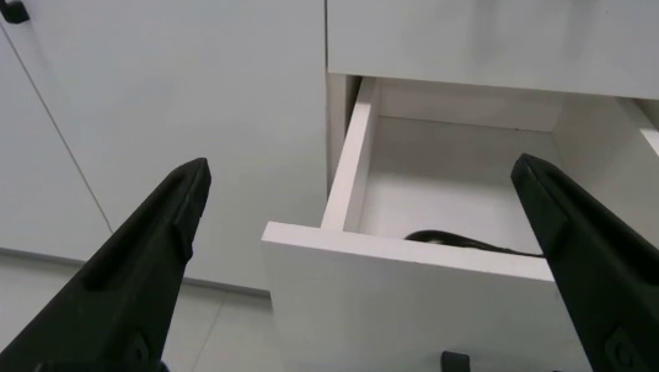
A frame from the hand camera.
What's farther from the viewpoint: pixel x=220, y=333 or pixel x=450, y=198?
pixel x=220, y=333
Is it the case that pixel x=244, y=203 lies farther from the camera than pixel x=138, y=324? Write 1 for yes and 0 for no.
1
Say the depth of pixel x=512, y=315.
approximately 25.6 centimetres
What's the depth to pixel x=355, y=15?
approximately 39.2 centimetres
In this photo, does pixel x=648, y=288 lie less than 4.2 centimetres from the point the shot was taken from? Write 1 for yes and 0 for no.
0
